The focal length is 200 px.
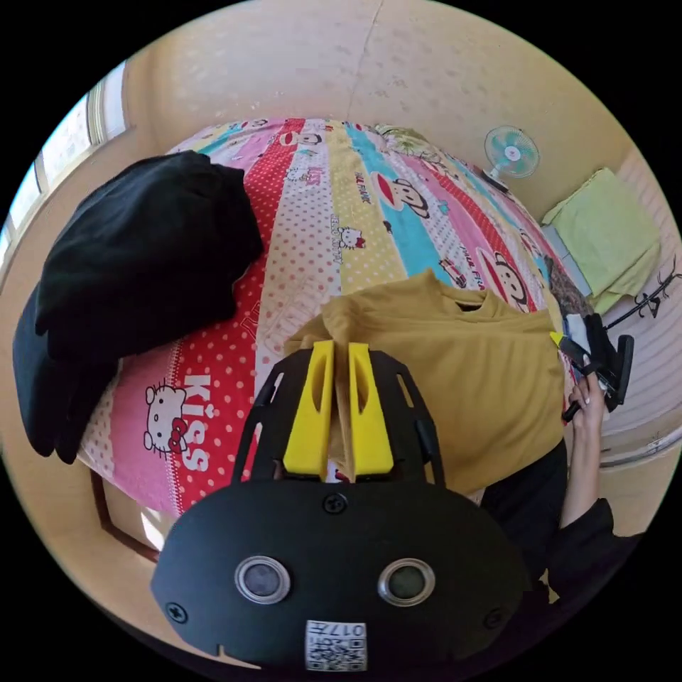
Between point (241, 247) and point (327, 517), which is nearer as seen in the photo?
point (327, 517)

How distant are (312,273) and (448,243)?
15.25 inches

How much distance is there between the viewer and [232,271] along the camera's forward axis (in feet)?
0.889

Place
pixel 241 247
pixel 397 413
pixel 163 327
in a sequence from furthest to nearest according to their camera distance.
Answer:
pixel 241 247 > pixel 163 327 > pixel 397 413

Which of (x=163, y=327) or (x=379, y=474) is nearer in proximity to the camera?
(x=379, y=474)

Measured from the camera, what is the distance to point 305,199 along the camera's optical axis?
15.08 inches

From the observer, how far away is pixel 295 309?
281mm

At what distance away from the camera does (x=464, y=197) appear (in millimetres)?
602

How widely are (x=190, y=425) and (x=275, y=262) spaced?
273 millimetres

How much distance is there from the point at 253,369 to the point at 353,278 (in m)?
0.209

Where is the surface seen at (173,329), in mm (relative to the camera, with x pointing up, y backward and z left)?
(23, -201, 215)

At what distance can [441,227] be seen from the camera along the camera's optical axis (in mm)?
469

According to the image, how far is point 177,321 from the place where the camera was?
0.651 feet

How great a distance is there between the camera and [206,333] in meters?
0.242

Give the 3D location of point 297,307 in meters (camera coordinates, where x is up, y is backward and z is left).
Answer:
(0.058, -0.282, 0.066)

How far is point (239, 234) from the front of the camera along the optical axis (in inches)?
10.25

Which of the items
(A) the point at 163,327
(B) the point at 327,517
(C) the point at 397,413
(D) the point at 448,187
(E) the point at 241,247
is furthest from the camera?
(D) the point at 448,187

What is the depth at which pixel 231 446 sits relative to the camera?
0.198 m

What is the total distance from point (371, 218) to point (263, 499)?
1.641 ft

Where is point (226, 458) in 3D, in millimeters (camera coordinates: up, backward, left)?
(-130, -193, 138)

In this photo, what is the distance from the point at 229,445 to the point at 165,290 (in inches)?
7.52

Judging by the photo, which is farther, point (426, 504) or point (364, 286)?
point (364, 286)

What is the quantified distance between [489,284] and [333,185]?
480mm
